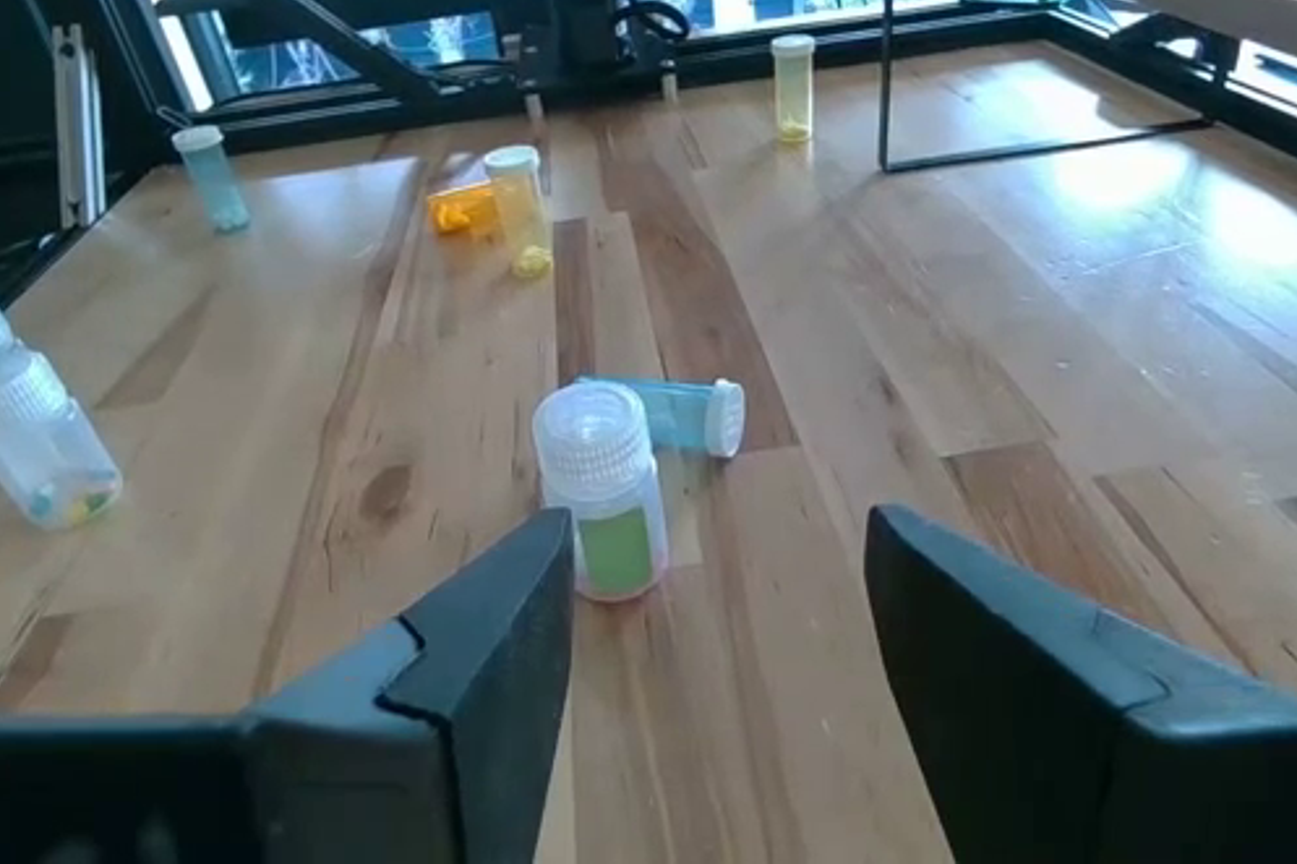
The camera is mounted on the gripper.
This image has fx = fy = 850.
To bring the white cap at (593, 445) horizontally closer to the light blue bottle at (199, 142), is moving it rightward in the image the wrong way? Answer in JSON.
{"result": "yes"}
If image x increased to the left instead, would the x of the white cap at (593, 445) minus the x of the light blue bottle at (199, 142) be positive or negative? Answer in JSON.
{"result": "negative"}
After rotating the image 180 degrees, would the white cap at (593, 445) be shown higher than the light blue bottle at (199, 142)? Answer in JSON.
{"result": "yes"}
